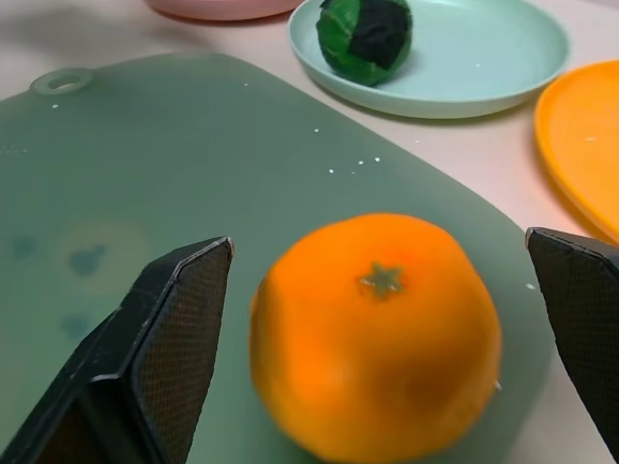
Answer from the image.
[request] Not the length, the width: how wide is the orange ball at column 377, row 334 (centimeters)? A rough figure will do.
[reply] Approx. 7cm.
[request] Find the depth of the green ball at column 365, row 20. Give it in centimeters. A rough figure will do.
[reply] Approx. 25cm.
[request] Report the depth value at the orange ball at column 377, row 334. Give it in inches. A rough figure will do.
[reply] Approx. 4in.
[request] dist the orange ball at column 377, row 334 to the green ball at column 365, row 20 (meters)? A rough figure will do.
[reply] Approx. 0.21m.
